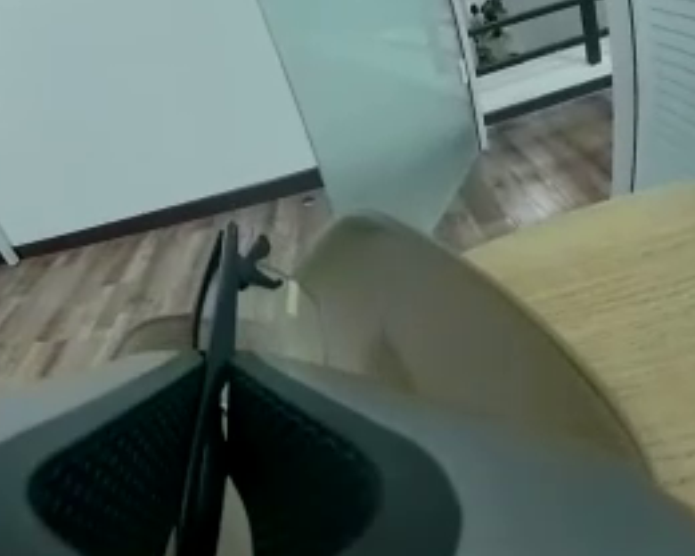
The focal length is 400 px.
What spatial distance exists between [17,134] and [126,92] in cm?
66.9

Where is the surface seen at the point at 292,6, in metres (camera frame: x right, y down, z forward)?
(-0.077, -0.493, 0.631)

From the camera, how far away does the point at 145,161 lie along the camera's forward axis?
5.098ft

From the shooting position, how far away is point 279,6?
0.606 meters

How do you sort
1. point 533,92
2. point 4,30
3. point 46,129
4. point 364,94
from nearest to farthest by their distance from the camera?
point 364,94
point 4,30
point 46,129
point 533,92

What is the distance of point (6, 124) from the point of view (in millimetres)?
1337

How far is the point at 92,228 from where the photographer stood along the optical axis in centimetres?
177.0

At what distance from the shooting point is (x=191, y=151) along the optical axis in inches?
60.89

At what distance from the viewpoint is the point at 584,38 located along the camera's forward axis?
1659 millimetres

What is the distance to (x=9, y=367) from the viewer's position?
1.258 m

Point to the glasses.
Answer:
(215, 284)

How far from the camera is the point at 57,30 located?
1.104 meters

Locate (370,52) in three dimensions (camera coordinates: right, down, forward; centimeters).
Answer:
(7.8, -51.7, 86.7)

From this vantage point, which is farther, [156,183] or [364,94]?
[156,183]

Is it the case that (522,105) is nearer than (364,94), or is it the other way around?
(364,94)

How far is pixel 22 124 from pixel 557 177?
7.343ft

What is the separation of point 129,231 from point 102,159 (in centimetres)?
41.0

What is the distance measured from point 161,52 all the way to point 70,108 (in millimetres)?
520
